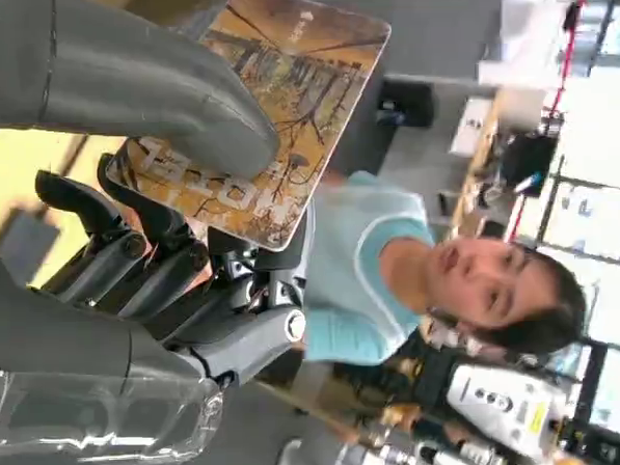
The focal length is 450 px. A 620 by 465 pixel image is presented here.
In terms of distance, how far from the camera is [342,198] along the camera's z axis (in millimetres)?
906

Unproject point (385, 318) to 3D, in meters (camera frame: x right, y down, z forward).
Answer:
(0.136, 0.157, 0.842)

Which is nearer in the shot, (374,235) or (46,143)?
(46,143)

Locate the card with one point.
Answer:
(273, 112)

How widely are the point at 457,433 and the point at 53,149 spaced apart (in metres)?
1.838

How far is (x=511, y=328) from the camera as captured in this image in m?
0.749

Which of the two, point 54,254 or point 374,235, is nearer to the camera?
point 54,254

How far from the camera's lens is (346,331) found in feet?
2.745

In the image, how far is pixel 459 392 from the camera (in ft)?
5.833

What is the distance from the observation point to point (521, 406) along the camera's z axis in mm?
1694

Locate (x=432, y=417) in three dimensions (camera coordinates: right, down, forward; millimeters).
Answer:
(488, 750, 1866)

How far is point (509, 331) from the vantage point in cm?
75.2

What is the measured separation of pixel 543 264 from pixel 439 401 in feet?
4.193

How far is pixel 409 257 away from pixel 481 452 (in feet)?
4.264

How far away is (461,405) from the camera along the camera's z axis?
1773 mm

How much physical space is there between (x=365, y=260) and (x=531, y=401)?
121.0cm

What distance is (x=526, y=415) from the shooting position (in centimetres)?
168.6

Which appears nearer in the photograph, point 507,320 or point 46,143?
point 46,143
